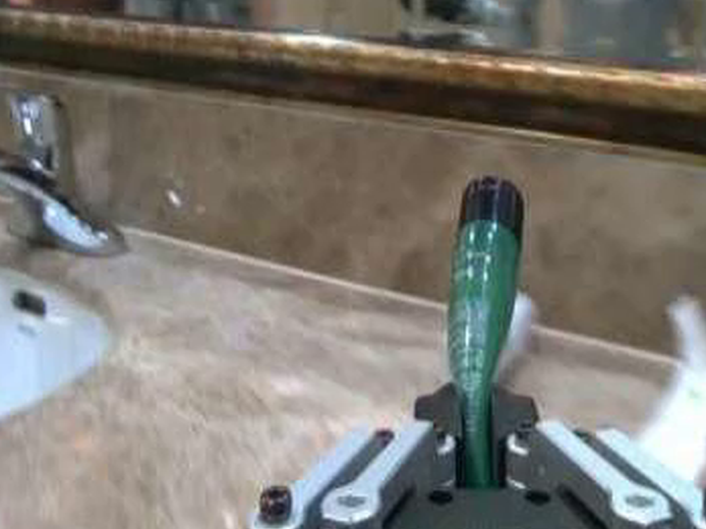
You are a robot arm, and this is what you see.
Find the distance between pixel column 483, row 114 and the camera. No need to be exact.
568 millimetres.
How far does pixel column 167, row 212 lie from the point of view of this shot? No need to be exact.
751 millimetres.
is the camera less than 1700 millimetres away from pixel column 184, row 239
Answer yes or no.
Yes.
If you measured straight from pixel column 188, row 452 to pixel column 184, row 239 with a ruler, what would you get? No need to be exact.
369 millimetres.
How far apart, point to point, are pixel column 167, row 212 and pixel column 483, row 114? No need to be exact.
367 millimetres.
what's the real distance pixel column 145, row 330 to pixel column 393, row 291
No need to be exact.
218 millimetres.
